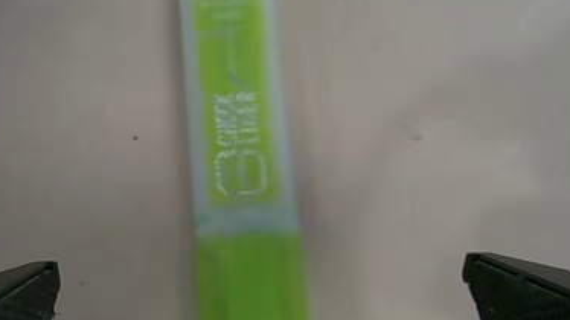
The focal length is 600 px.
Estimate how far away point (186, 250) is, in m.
0.152
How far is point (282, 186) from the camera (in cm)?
15.5
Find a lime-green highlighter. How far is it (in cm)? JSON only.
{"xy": [252, 297], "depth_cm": 14.6}
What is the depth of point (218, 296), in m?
0.147
